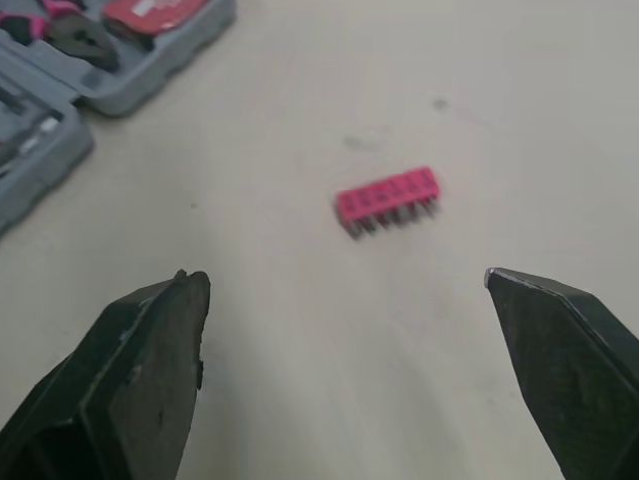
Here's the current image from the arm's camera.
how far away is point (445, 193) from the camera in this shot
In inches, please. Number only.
7.7
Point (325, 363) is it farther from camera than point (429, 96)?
no
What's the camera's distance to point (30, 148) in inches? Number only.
8.3
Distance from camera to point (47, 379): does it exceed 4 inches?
no
